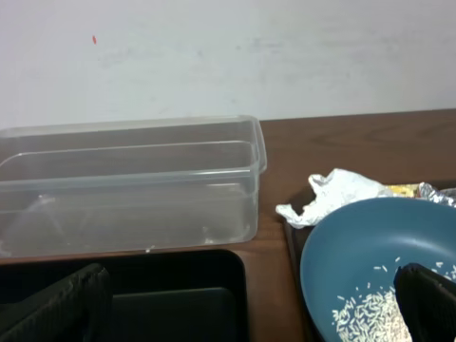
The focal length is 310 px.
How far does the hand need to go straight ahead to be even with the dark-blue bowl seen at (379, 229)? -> ~7.2 in.
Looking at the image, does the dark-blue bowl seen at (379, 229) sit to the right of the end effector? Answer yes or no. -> Yes.
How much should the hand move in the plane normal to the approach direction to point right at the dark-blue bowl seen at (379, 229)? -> 5.1 in to the right, then 4.6 in down.
